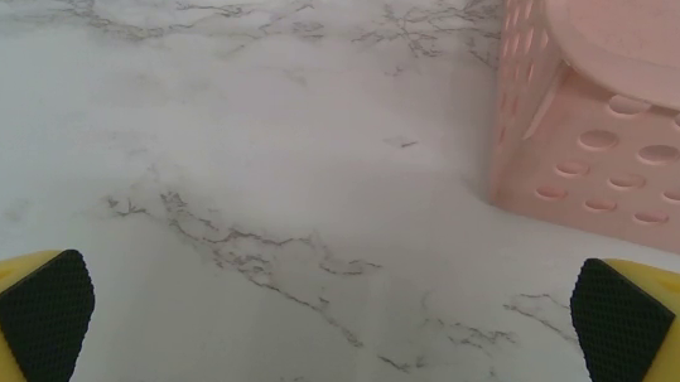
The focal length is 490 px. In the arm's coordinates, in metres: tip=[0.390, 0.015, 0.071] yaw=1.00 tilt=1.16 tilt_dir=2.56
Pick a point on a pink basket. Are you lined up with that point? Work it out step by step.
Pink basket: pixel (613, 129)
Where the gripper would land, going straight down: (328, 356)
Gap right in the picture ≈ 0.064 m
Gap up in the picture ≈ 0.037 m
Picture right, in the arm's axes = (cos(yaw), sin(yaw)) = (cos(1.00), sin(1.00)) = (0.540, 0.841)
Picture up, in the arm's axes = (-sin(yaw), cos(yaw)) = (-0.841, 0.540)
Move = gap right * picture right + gap up * picture up = 0.064 * (0.540, 0.841) + 0.037 * (-0.841, 0.540) = (0.003, 0.074) m
New position = tip + move = (0.390, 0.015) + (0.003, 0.074) = (0.393, 0.089) m
Distance to move = sqrt(0.003^2 + 0.074^2) = 0.074 m
Lined up (within 0.02 m)? 0.074 >= 0.02, so no
